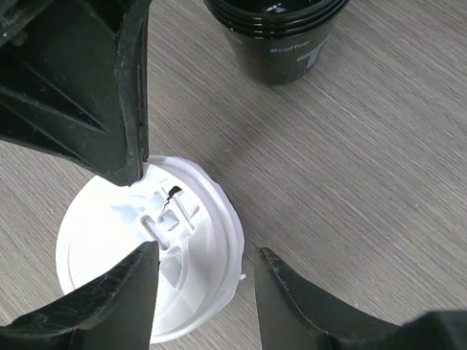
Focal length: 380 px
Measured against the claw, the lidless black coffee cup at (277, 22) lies right.
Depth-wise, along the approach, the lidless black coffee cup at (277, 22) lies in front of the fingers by 0.106 m.
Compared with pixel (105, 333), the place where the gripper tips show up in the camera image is higher.
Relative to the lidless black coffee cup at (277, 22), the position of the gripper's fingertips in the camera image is lower.
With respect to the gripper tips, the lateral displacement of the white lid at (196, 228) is 0.004 m to the left.
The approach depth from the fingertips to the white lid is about 0.014 m.
